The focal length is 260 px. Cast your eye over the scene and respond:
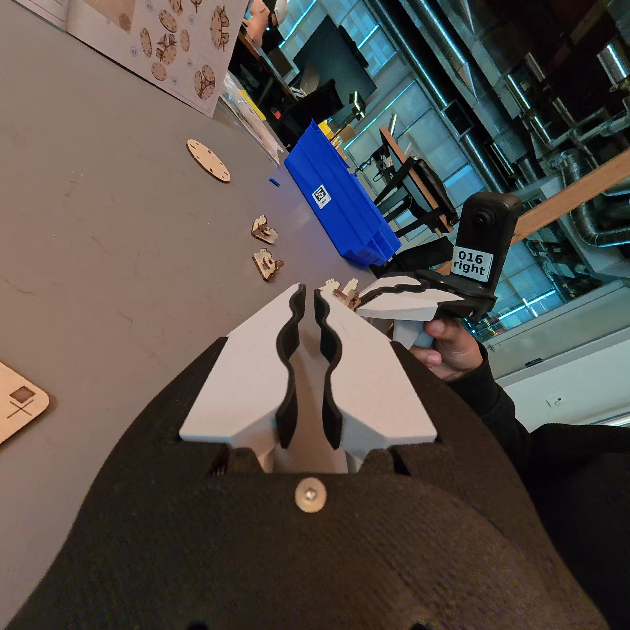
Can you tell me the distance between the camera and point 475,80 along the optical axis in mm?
4075

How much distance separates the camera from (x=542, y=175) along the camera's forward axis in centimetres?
403.8

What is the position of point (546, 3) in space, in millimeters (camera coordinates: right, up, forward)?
(2413, 3256, 2759)

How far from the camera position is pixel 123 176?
18.1 centimetres

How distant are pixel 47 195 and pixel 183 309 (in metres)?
0.08

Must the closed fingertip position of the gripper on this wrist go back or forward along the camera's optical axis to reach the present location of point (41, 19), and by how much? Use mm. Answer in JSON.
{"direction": "forward", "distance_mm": 50}

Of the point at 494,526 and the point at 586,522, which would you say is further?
the point at 586,522

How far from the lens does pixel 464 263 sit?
273 millimetres

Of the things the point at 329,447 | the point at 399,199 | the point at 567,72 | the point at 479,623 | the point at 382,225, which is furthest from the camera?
the point at 567,72

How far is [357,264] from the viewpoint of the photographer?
0.63 metres

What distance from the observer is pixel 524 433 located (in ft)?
1.14

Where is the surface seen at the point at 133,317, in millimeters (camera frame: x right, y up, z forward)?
(-91, -1, 133)

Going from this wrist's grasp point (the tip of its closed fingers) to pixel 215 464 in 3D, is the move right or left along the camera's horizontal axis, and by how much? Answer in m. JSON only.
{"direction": "left", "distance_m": 0.022}

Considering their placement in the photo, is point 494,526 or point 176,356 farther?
point 176,356

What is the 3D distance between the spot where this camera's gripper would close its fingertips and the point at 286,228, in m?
0.26

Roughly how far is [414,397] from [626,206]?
425.3cm

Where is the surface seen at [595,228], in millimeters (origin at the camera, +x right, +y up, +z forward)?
(3294, 1016, 3105)

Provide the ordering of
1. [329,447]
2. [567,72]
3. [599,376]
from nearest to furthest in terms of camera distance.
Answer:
[329,447], [599,376], [567,72]

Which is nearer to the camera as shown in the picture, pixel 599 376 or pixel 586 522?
pixel 586 522

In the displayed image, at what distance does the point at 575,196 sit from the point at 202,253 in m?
3.22

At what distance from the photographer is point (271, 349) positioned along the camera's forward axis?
9.1 centimetres

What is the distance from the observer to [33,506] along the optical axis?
78 millimetres

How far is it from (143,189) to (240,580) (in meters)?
0.23

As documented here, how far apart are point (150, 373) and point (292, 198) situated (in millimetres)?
449

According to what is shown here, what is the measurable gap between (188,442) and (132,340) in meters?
0.09

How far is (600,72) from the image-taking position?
268.2 cm

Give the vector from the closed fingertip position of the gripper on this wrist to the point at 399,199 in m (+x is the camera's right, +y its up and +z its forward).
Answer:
(0.547, 0.731, 1.551)
